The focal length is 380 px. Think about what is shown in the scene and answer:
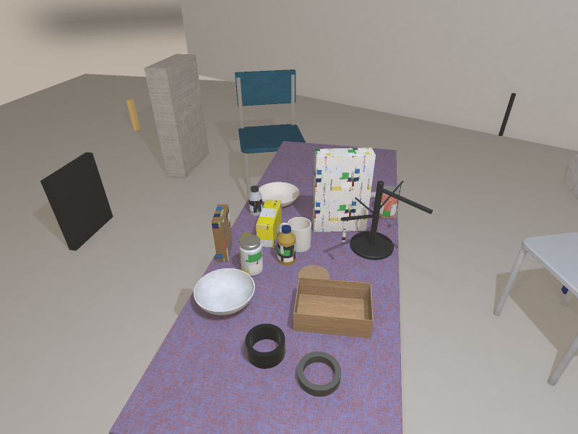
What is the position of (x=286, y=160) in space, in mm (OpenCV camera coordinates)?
(-13, -279, 1891)

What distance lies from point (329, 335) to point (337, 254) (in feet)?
1.104

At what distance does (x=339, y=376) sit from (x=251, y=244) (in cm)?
45.4

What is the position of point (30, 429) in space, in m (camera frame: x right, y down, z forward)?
(-0.990, 0.813, 1.454)

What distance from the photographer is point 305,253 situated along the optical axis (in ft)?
4.239

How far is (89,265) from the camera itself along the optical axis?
223.5 centimetres

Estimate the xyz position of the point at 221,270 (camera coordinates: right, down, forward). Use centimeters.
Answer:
(-20.6, 16.4, 115.7)

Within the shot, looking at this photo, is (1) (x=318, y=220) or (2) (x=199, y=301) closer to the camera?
(2) (x=199, y=301)

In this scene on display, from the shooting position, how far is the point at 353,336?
100.5 cm

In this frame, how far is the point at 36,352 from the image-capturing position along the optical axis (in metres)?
1.740

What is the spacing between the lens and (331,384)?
86.7cm

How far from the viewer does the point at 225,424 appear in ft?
2.684

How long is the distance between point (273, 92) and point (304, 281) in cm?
192.2

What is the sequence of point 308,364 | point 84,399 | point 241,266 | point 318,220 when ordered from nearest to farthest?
1. point 308,364
2. point 241,266
3. point 318,220
4. point 84,399

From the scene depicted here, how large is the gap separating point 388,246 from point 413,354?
0.702 metres

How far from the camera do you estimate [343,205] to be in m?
1.333

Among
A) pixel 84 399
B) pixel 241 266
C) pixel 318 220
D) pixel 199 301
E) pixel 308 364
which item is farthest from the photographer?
pixel 84 399

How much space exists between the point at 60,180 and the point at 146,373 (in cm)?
167.2

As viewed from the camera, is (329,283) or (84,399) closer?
(329,283)

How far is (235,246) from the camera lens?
1.328 metres

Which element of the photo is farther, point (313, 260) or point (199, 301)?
point (313, 260)

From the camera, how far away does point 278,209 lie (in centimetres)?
135.8

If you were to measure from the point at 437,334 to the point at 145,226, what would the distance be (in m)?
1.907
